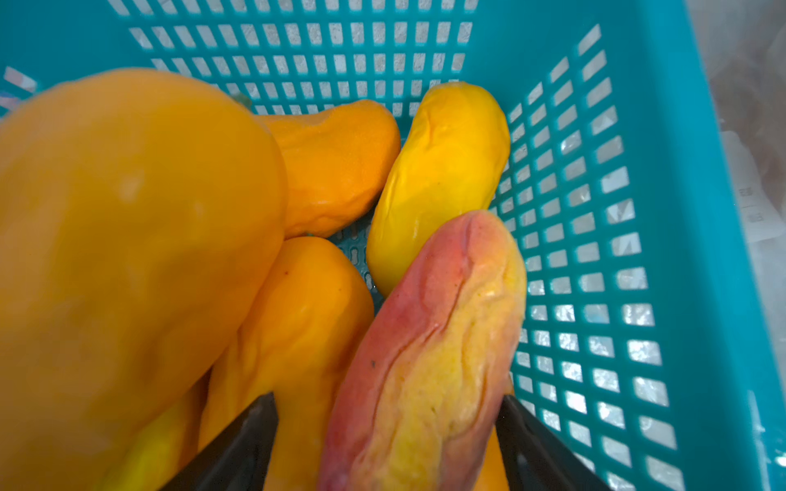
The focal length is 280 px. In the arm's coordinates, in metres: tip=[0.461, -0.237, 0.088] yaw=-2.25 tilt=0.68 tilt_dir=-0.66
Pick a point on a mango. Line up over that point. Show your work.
Mango: at (427, 381)
Spot straight below the gripper: (387, 405)
Error right in the picture ≈ 0.011 m
Error up in the picture ≈ 0.014 m
Picture right, in the arm's axes = (cos(yaw), sin(yaw)) = (cos(-2.25), sin(-2.25)) = (-0.628, -0.778)
Picture up, in the arm's axes = (-sin(yaw), cos(yaw)) = (0.778, -0.628)
Move = error right * picture right + error up * picture up = 0.011 * (-0.628, -0.778) + 0.014 * (0.778, -0.628) = (0.004, -0.017) m
Target = tip + move = (0.461, -0.237) + (0.004, -0.017) = (0.465, -0.254) m
Distance to move = sqrt(0.004^2 + (-0.017)^2) = 0.017 m
Lined up before moving (within 0.02 m)? 0.017 < 0.02, so yes
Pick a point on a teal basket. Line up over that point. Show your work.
Teal basket: at (642, 369)
Spot straight below the gripper: (387, 405)
Error right in the picture ≈ 0.081 m
Error up in the picture ≈ 0.013 m
Picture right, in the arm's axes = (cos(yaw), sin(yaw)) = (cos(-2.25), sin(-2.25)) = (-0.628, -0.778)
Picture up, in the arm's axes = (-sin(yaw), cos(yaw)) = (0.778, -0.628)
Move = error right * picture right + error up * picture up = 0.081 * (-0.628, -0.778) + 0.013 * (0.778, -0.628) = (-0.041, -0.071) m
Target = tip + move = (0.461, -0.237) + (-0.041, -0.071) = (0.420, -0.308) m
Distance to move = sqrt((-0.041)^2 + (-0.071)^2) = 0.082 m
Lined up before moving (within 0.02 m)? 0.082 >= 0.02, so no
